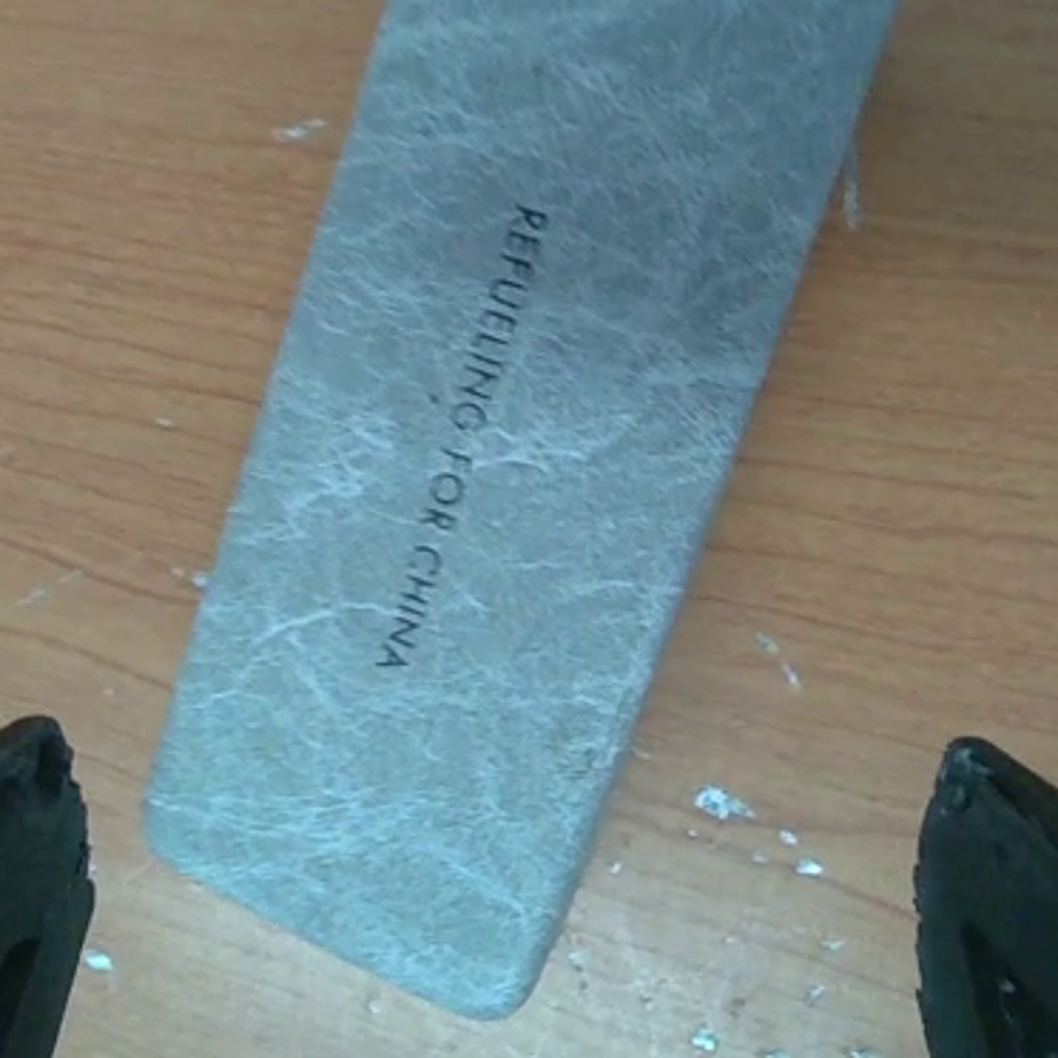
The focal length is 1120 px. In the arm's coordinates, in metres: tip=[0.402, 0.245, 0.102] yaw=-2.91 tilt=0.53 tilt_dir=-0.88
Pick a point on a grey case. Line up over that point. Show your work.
Grey case: pixel (632, 41)
Going straight down, the gripper lands at: (611, 634)
Gap right in the image ≈ 0.004 m
Gap up in the image ≈ 0.078 m
Image right, in the arm's axes = (cos(yaw), sin(yaw)) = (cos(-2.91), sin(-2.91)) = (-0.973, -0.230)
Image up, in the arm's axes = (-sin(yaw), cos(yaw)) = (0.230, -0.973)
Move = gap right · image right + gap up · image up = 0.004 · (-0.973, -0.230) + 0.078 · (0.230, -0.973) = (0.014, -0.077) m
Goal = tip + move = (0.402, 0.245) + (0.014, -0.077) = (0.416, 0.168) m
Length of the move = √(0.014² + (-0.077)²) = 0.078 m
Lined up already (within 0.02 m)? 0.078 ≥ 0.02, so no
